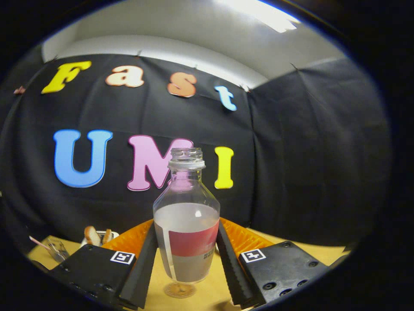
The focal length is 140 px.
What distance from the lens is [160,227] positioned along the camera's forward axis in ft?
0.318

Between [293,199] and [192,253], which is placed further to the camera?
[293,199]

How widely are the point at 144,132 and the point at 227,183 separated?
0.600 m

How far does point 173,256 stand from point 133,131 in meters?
0.646

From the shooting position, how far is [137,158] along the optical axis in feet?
1.943

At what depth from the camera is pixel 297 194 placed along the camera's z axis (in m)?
0.823

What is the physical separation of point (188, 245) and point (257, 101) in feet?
4.563

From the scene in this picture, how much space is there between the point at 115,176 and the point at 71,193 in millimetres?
244

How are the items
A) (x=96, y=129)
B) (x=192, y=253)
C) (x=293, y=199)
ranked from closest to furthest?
(x=192, y=253), (x=96, y=129), (x=293, y=199)

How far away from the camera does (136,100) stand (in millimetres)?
635

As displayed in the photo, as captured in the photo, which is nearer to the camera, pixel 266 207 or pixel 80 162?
pixel 80 162

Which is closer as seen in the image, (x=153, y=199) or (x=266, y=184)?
(x=153, y=199)

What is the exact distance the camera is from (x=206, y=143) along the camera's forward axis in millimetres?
841

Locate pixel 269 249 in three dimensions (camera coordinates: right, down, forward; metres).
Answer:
(0.045, 0.070, 0.067)

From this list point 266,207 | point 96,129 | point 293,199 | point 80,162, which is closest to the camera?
point 80,162

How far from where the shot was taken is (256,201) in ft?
3.330

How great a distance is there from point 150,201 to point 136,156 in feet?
0.828

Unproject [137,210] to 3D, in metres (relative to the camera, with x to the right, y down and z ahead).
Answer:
(-0.308, 0.289, 0.539)

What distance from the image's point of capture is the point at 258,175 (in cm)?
105.8

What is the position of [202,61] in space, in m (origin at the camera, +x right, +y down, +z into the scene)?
(-0.008, -1.064, 1.102)

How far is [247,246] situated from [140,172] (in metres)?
0.605

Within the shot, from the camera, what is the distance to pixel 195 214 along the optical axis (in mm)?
99

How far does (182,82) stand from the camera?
2.773ft
